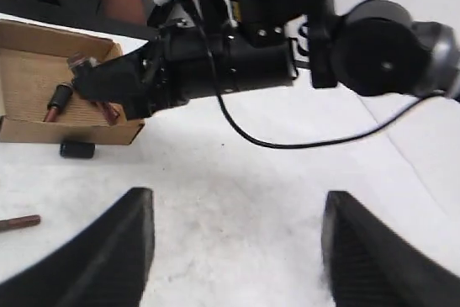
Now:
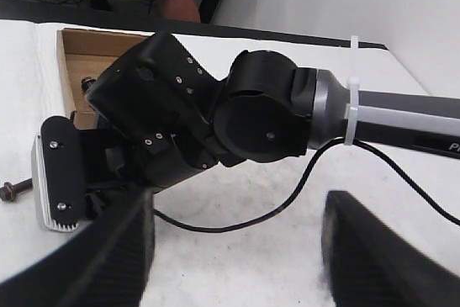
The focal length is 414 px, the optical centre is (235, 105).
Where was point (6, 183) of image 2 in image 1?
out of view
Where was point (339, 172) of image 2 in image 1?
[289, 194]
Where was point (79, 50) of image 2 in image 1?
[16, 45]
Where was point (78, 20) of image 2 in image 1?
[17, 11]
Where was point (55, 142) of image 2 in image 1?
moved
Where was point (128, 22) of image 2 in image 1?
[75, 18]
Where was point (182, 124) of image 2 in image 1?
moved
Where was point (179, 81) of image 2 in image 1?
moved
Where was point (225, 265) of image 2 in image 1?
[166, 298]
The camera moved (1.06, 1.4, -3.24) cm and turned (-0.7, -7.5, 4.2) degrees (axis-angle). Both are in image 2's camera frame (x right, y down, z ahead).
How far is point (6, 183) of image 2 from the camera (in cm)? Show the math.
Match in image 1: out of view, so can't triangulate
Estimated depth ~ 40.5 cm
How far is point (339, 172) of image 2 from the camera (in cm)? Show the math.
Match in image 1: (289, 194)
Lens distortion: small
With the camera's turn undone = (289, 194) rotated by (0.7, 7.5, -4.2) degrees = (352, 185)
Shift in x = 352 - 339 = 13 px
Pixels from centre = 352 - 235 = 117 px
Depth = (focal length * move right - pixels from centre * move ahead) / shift = (414 * 1.06 - 117 * (-3.24)) / 13 = (438.84 - (-379.08)) / 13 = 817.92 / 13 = 62.9 cm
